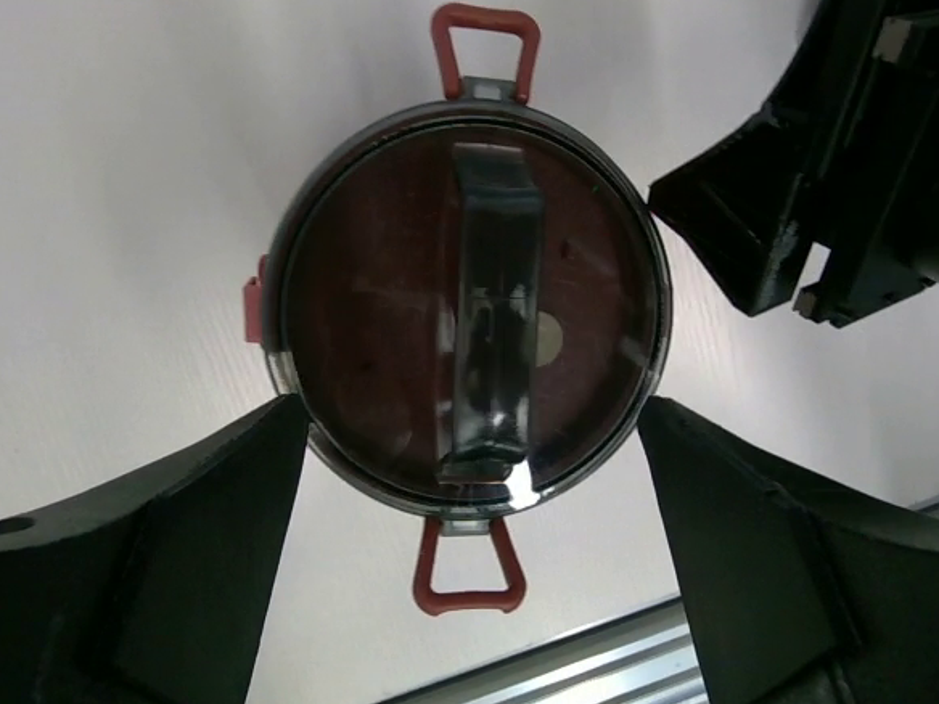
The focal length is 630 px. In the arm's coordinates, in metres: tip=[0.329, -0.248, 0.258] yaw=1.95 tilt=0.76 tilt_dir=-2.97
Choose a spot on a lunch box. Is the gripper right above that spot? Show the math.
Lunch box: pixel (373, 311)
Spot straight below the gripper: (458, 385)
Error right in the picture ≈ -0.023 m
Error up in the picture ≈ 0.018 m
Picture right, in the arm's axes = (cos(yaw), sin(yaw)) = (cos(1.95), sin(1.95)) = (-0.370, 0.929)
Picture up, in the arm's axes = (-sin(yaw), cos(yaw)) = (-0.929, -0.370)
Move = error right × picture right + error up × picture up = -0.023 × (-0.370, 0.929) + 0.018 × (-0.929, -0.370) = (-0.008, -0.028) m
New position = tip + move = (0.329, -0.248) + (-0.008, -0.028) = (0.321, -0.276) m
Distance to move = √((-0.008)² + (-0.028)²) = 0.029 m
Lined up (within 0.02 m)? 0.029 ≥ 0.02, so no
